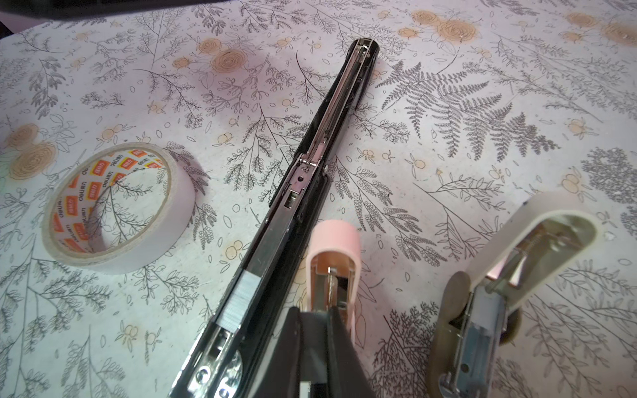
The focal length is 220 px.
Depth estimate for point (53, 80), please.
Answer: around 25.7 cm
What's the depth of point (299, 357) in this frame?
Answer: around 7.2 cm
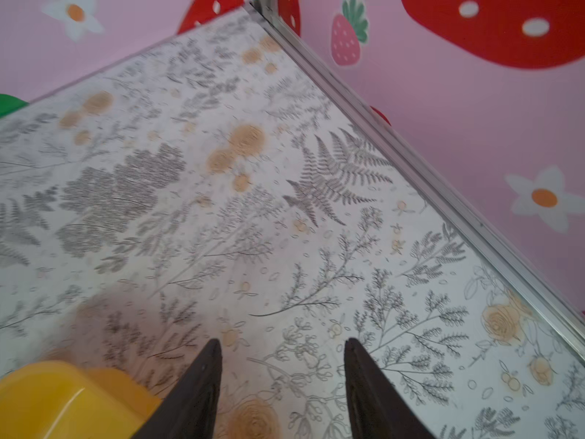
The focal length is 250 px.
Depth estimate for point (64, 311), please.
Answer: around 22.8 cm
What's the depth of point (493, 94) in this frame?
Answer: around 22.0 cm
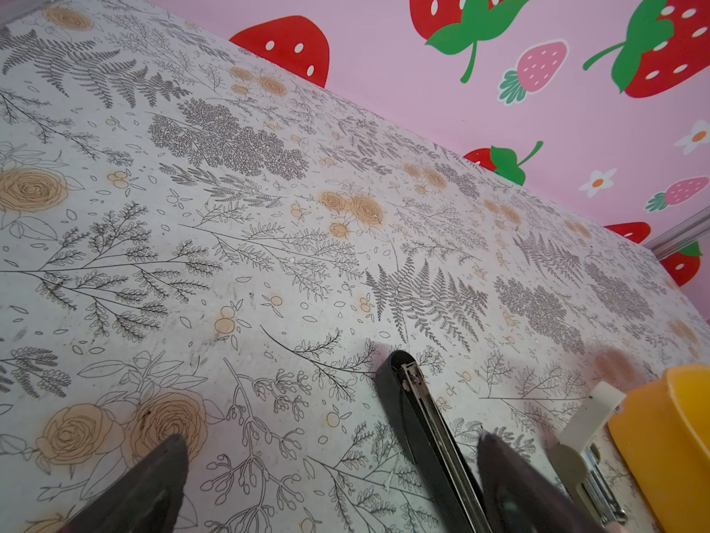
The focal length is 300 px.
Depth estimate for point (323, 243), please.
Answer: around 28.5 cm
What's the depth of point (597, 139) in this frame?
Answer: around 58.8 cm
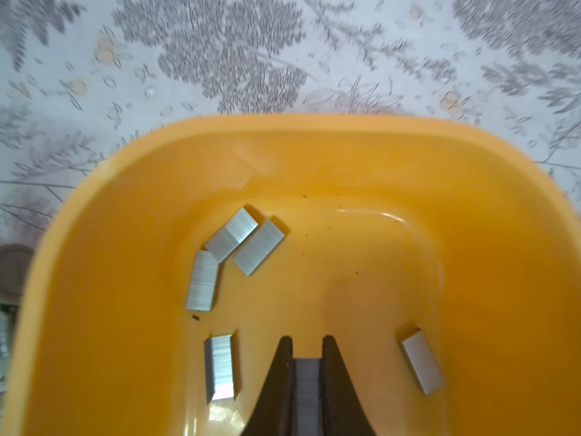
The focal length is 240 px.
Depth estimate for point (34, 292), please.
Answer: around 7.0 cm
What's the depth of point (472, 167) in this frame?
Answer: around 8.1 cm
